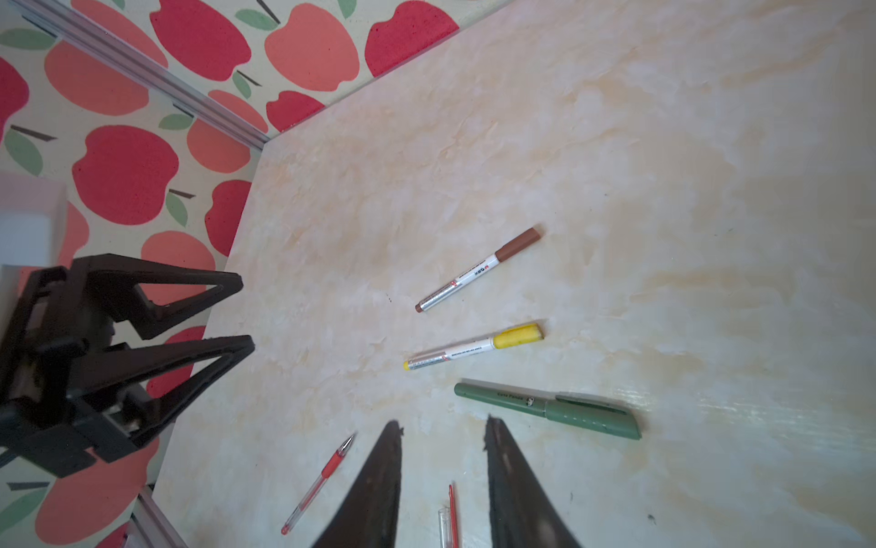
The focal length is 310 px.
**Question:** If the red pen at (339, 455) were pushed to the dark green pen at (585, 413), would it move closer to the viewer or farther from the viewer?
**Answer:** Closer

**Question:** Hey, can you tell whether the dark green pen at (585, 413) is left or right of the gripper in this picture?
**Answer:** Right

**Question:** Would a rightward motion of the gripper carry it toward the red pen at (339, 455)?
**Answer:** No

